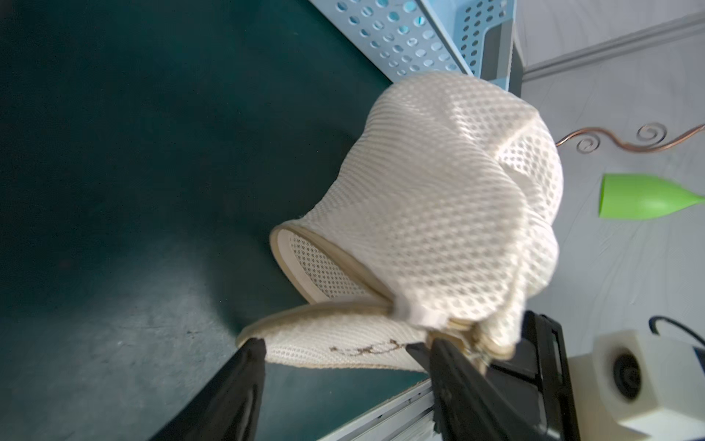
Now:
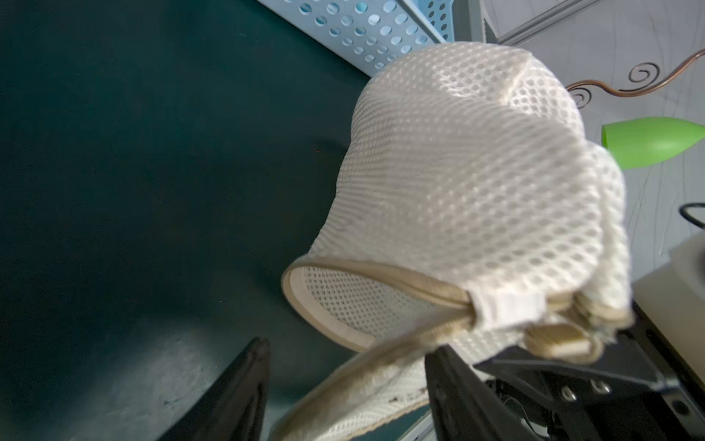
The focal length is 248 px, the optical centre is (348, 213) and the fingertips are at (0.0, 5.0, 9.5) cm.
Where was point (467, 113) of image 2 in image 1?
[458, 155]
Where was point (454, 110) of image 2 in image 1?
[450, 147]
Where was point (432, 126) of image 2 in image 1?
[427, 155]
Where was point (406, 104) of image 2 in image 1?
[415, 125]
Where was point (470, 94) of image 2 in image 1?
[476, 132]
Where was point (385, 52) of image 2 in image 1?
[416, 70]
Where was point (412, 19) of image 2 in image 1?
[446, 49]
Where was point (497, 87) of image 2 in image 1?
[500, 133]
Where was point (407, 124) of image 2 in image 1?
[409, 144]
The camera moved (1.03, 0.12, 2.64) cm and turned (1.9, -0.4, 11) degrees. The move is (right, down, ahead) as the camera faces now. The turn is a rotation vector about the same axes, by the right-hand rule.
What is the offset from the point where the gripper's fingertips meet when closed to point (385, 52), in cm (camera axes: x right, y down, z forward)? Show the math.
Match in image 1: (416, 70)
Lens distortion: small
With the camera's turn undone = (416, 70) rotated by (-1.9, 0.4, -11) degrees = (389, 70)
Disparity in y = 70 - 52 = 18 px
Pixels from centre = 70 - 213 = -143 px
Depth = (focal length × move down - pixels from centre × move ahead) / disparity = (248 × 0.12 - (-143) × 2.64) / 18 = (29.76 - (-377.52)) / 18 = 407.28 / 18 = 22.6 cm
Right of the camera ≈ 3.5 cm
Down from the camera ≈ -13.7 cm
From the fingertips = (right, down, depth) - fingertips = (3.5, -13.7, 22.6) - (0.0, 5.0, 9.5) = (3.5, -18.7, 13.1) cm
Is that point where the fingertips would close? no
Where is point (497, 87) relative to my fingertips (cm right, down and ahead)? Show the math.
Match in image 1: (500, 133)
Lens distortion: small, but non-square pixels can throw off triangulation
Estimated depth ≈ 10.3 cm
Right of the camera ≈ 6.2 cm
Down from the camera ≈ -4.9 cm
From the fingertips = (right, down, depth) - fingertips = (6.2, -4.9, 10.3) - (0.0, 5.0, 9.5) = (6.2, -9.9, 0.8) cm
Is that point where the fingertips would close? no
